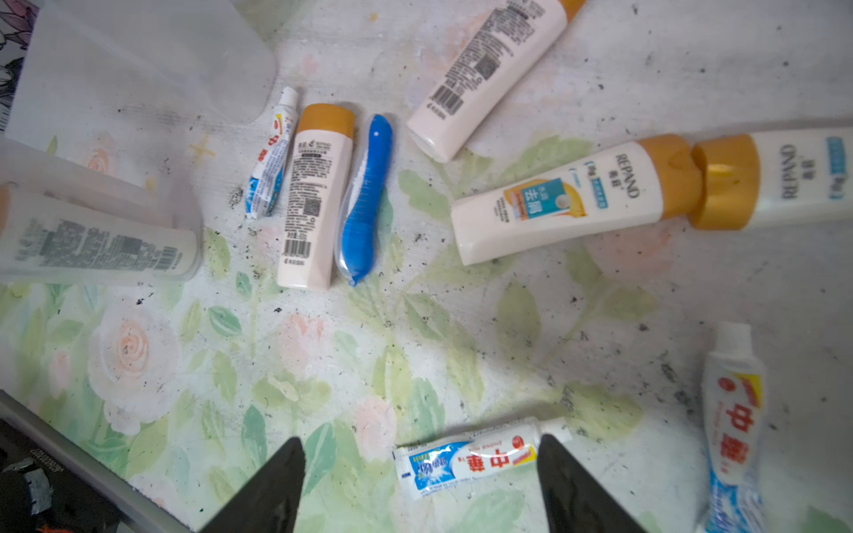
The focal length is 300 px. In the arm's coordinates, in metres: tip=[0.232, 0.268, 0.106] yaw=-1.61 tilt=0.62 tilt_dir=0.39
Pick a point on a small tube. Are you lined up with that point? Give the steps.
Small tube: pixel (466, 461)
Where the gripper would land if it went straight down: (463, 381)
Offset right in the picture ≈ 0.003 m
Offset up in the picture ≈ -0.038 m
Picture right, in the arm's axes = (cos(yaw), sin(yaw)) = (cos(-1.61), sin(-1.61)) = (-0.039, -0.999)
Picture up, in the arm's axes = (-sin(yaw), cos(yaw)) = (0.999, -0.039)
Move = offset right × picture right + offset up × picture up = 0.003 × (-0.039, -0.999) + (-0.038) × (0.999, -0.039) = (-0.038, -0.002) m
New position = tip + move = (0.232, 0.268) + (-0.038, -0.002) = (0.194, 0.266) m
Distance to move = √((-0.038)² + (-0.002)²) = 0.038 m
Lined up (within 0.02 m)? 0.038 ≥ 0.02, so no
